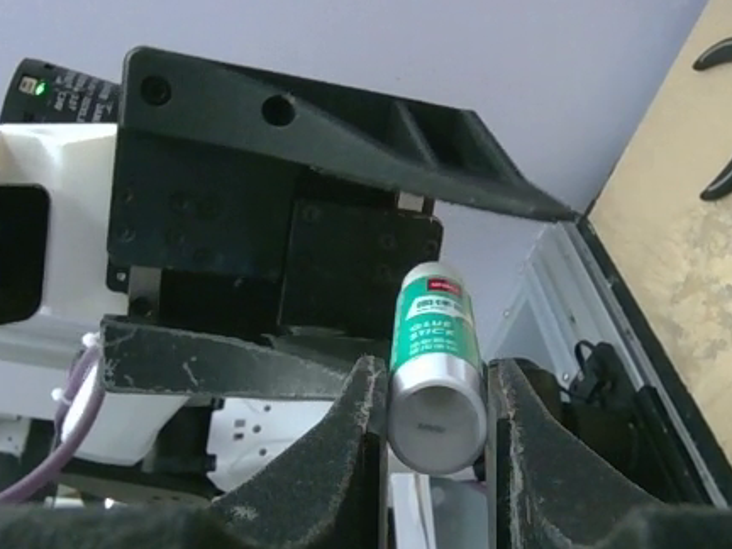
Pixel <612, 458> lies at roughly 53.9 centimetres from the camera.
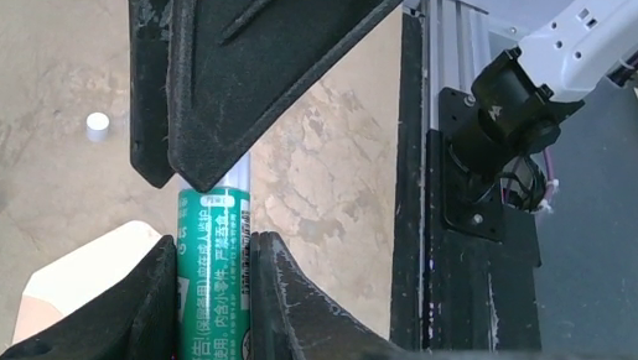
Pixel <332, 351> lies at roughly 7.3 centimetres from the camera.
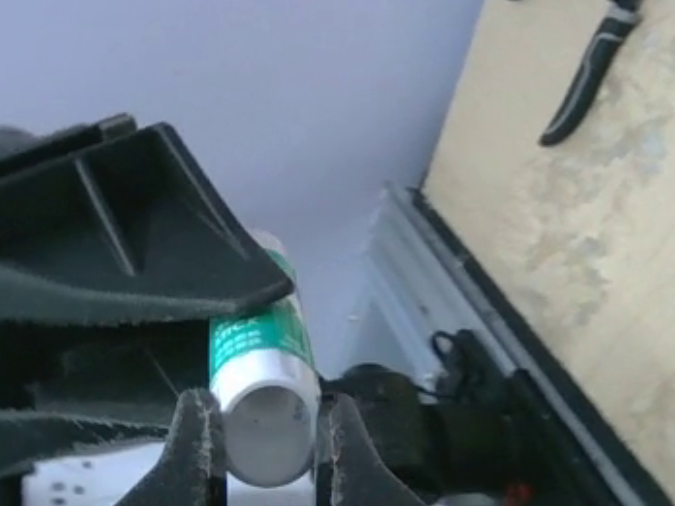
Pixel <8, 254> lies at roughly 19.2 centimetres from the camera.
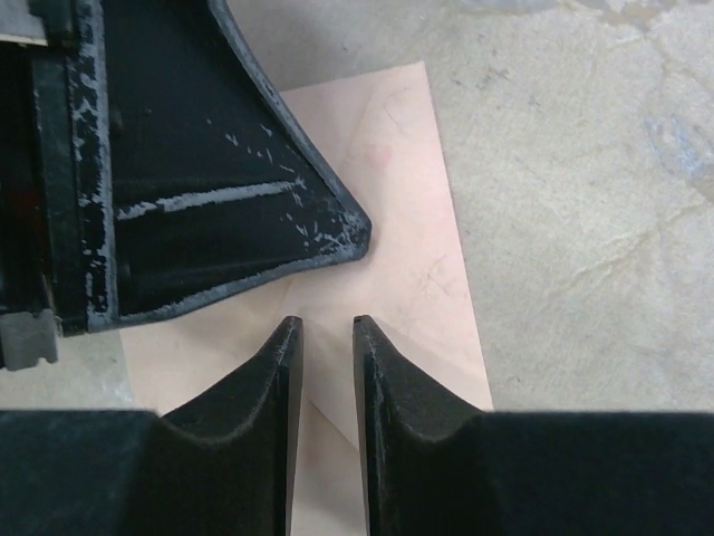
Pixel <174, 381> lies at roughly 15.2 centimetres from the camera.
